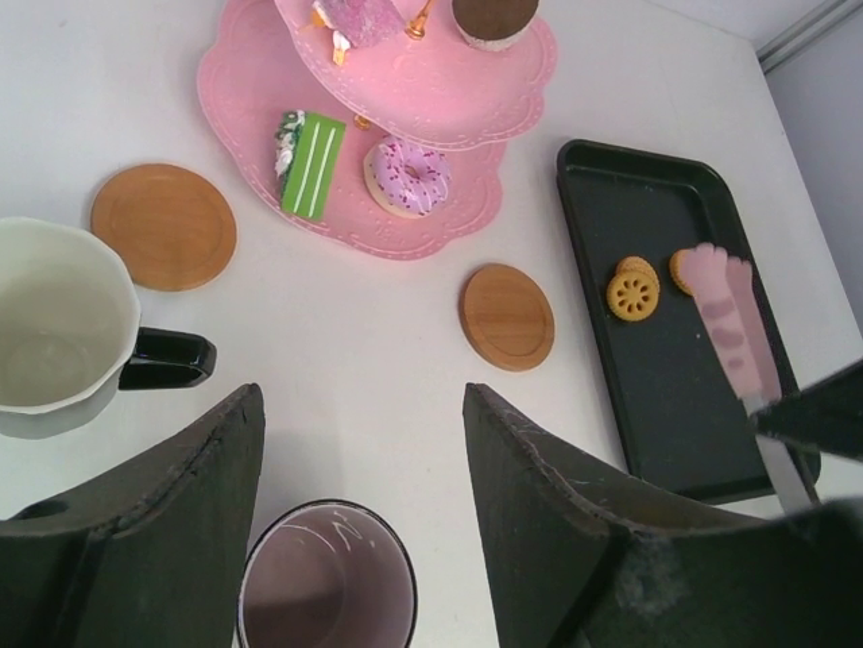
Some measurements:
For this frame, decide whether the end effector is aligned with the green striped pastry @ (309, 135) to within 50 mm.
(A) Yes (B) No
(B)
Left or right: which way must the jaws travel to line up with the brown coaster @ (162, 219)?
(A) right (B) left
(B)
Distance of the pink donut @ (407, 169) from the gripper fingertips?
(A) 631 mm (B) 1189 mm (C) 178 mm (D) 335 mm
(D)
